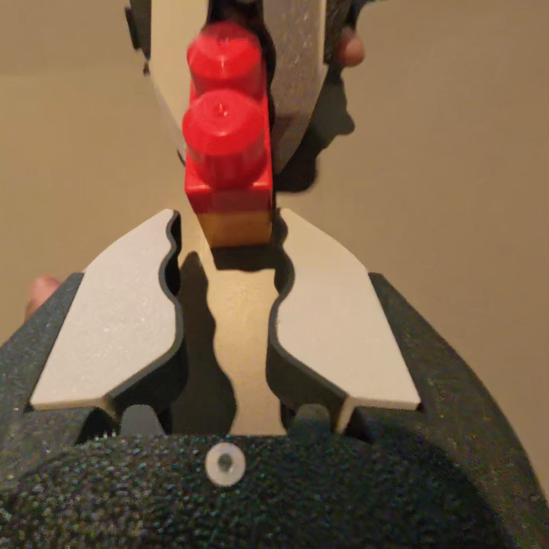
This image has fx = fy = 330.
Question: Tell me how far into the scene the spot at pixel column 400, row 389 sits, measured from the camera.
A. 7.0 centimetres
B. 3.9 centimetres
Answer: A

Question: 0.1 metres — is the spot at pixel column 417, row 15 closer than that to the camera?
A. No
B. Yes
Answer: A

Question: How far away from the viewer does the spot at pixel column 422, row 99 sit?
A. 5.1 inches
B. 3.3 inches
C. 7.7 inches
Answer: C

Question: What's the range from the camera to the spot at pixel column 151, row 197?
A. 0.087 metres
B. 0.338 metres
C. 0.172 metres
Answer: C

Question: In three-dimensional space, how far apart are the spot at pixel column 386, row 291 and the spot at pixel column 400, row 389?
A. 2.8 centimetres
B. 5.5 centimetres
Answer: A

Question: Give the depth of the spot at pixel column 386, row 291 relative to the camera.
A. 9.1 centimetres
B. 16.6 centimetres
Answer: A

